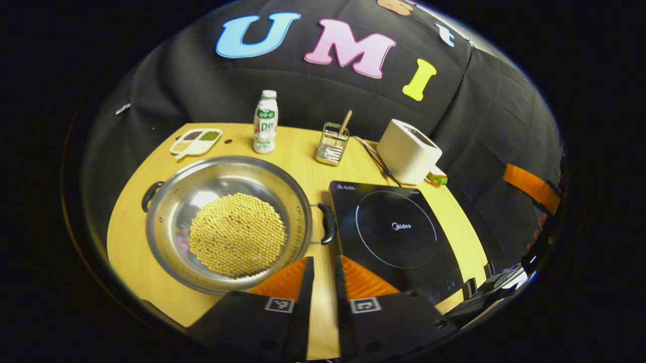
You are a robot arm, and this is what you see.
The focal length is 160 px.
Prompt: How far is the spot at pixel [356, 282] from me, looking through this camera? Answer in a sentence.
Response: In this image, the depth of the spot at pixel [356, 282] is roughly 3.6 in.

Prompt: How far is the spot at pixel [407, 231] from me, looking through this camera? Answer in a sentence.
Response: In this image, the depth of the spot at pixel [407, 231] is roughly 10.8 in.

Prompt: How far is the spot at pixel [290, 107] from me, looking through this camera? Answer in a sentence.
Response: In this image, the depth of the spot at pixel [290, 107] is roughly 23.6 in.

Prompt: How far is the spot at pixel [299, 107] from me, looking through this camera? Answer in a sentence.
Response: In this image, the depth of the spot at pixel [299, 107] is roughly 23.9 in.

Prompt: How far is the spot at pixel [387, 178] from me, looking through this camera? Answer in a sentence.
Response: In this image, the depth of the spot at pixel [387, 178] is roughly 19.5 in.

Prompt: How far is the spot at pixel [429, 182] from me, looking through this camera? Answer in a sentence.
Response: In this image, the depth of the spot at pixel [429, 182] is roughly 21.1 in.

